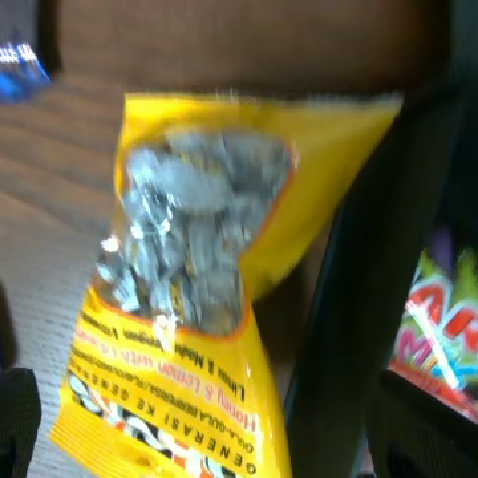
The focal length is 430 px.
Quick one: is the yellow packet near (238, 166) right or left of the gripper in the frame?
Right
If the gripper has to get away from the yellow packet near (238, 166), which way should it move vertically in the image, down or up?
Down
